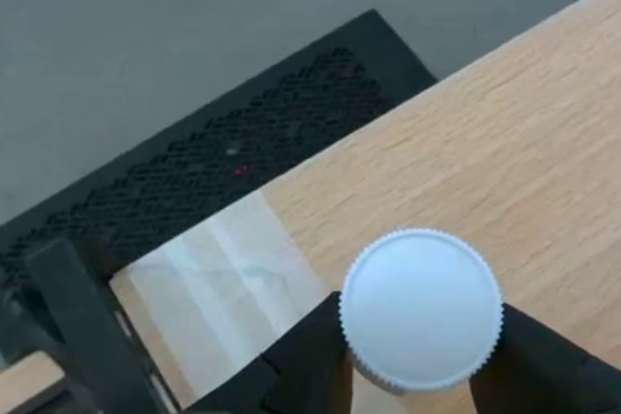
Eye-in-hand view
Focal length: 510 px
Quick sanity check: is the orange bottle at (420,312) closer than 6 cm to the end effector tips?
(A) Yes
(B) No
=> (A) Yes
